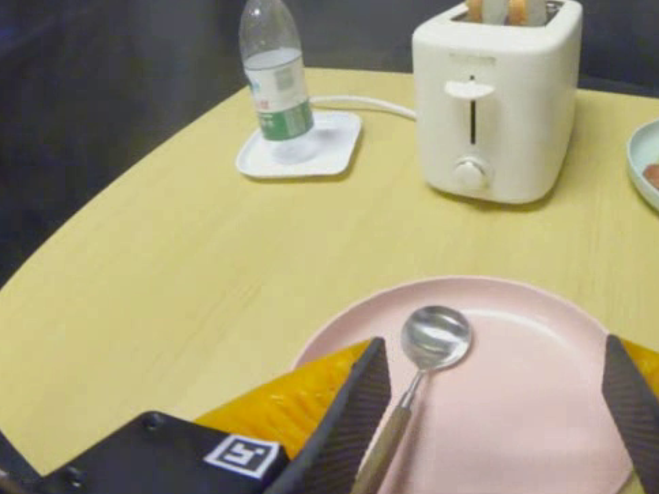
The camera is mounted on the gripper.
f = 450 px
From where this photo was taken, how far away is the surface at (146,29)? I need it in inches. Use a full sentence.
In camera coordinates, the surface at (146,29) has a depth of 29.5 inches.
How far into the scene is the surface at (143,184), counting from the camera? I need it in inches. Use a full sentence.
The camera sees the surface at (143,184) at a depth of 21.7 inches.
The surface at (238,444) vs the surface at (627,64), which is nearer the lens? Use a full sentence.
Of the surface at (238,444) and the surface at (627,64), nearest the camera position is the surface at (238,444).
